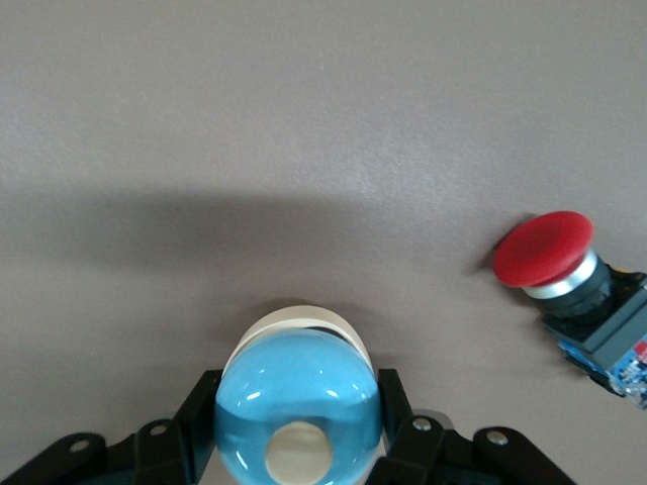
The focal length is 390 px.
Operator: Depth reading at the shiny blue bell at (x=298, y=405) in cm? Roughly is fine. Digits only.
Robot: 12
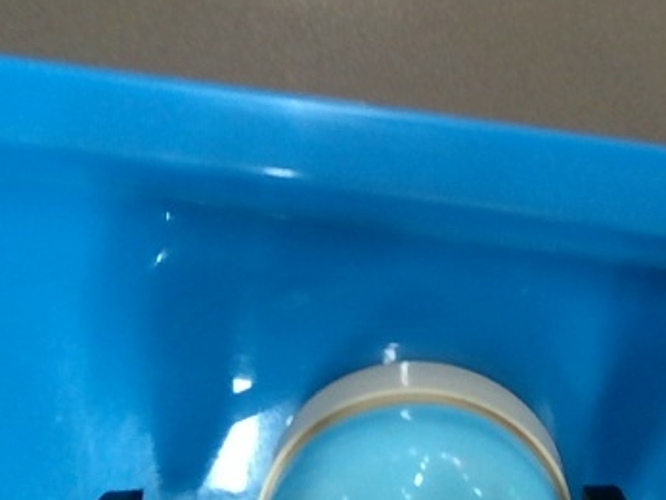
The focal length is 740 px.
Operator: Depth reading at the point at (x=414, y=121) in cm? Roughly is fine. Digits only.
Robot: 12
